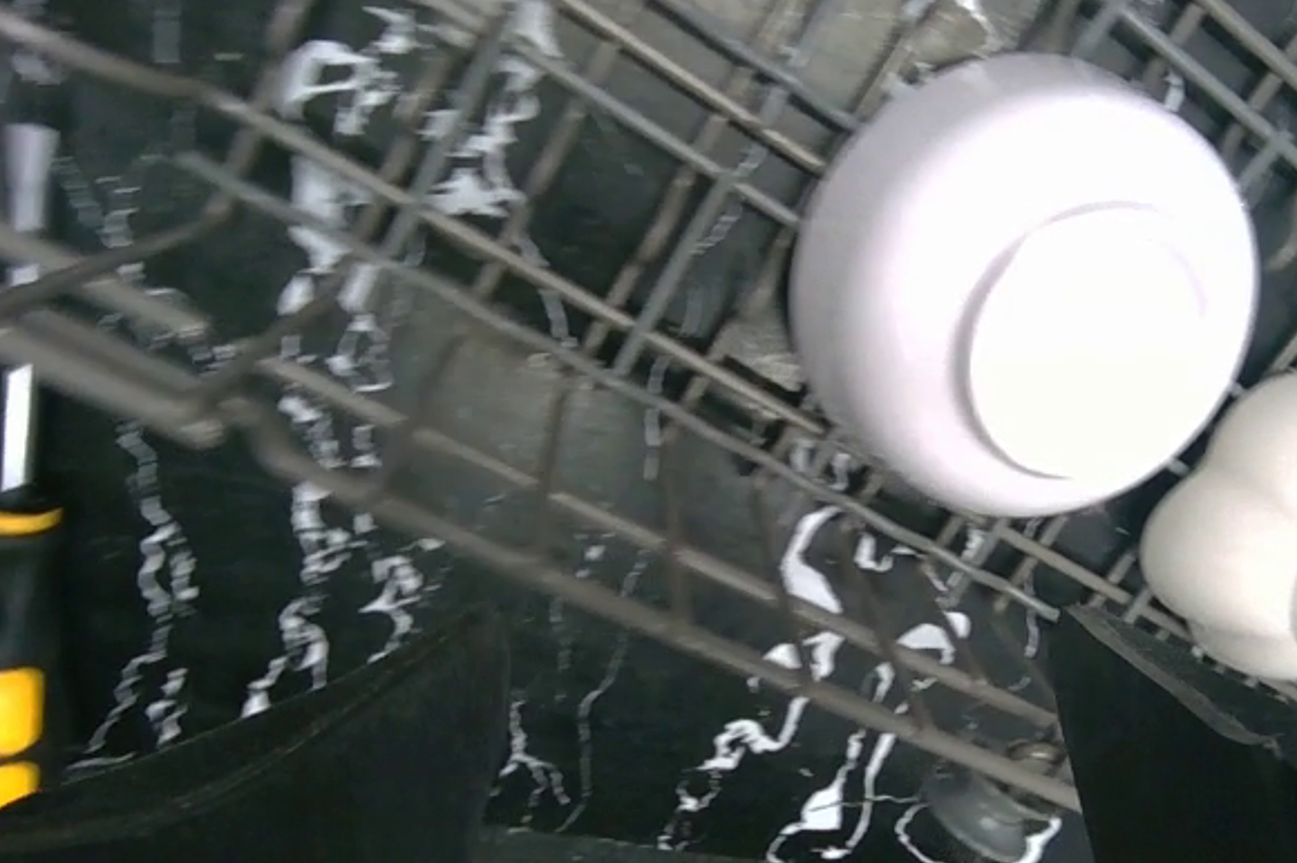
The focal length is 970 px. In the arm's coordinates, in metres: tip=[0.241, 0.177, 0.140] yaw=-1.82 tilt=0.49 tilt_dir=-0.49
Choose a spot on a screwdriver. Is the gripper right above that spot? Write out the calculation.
Screwdriver: pixel (1, 718)
Where the gripper would land: (723, 397)
Gap right in the picture ≈ -0.185 m
Gap up in the picture ≈ -0.070 m
Picture right, in the arm's axes = (cos(yaw), sin(yaw)) = (cos(-1.82), sin(-1.82)) = (-0.247, -0.969)
Picture up, in the arm's axes = (-sin(yaw), cos(yaw)) = (0.969, -0.247)
Move = gap right × picture right + gap up × picture up = -0.185 × (-0.247, -0.969) + (-0.070) × (0.969, -0.247) = (-0.022, 0.197) m
Goal = tip + move = (0.241, 0.177) + (-0.022, 0.197) = (0.219, 0.374) m
Distance to move = √((-0.022)² + 0.197²) = 0.198 m
Lined up (within 0.02 m)? 0.198 ≥ 0.02, so no
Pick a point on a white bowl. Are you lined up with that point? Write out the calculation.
White bowl: pixel (1020, 282)
Where the gripper would land: (723, 397)
Gap right in the picture ≈ 0.057 m
Gap up in the picture ≈ 0.039 m
Picture right, in the arm's axes = (cos(yaw), sin(yaw)) = (cos(-1.82), sin(-1.82)) = (-0.247, -0.969)
Picture up, in the arm's axes = (-sin(yaw), cos(yaw)) = (0.969, -0.247)
Move = gap right × picture right + gap up × picture up = 0.057 × (-0.247, -0.969) + 0.039 × (0.969, -0.247) = (0.024, -0.065) m
Goal = tip + move = (0.241, 0.177) + (0.024, -0.065) = (0.265, 0.112) m
Distance to move = √(0.024² + (-0.065)²) = 0.069 m
Lined up (within 0.02 m)? 0.069 ≥ 0.02, so no
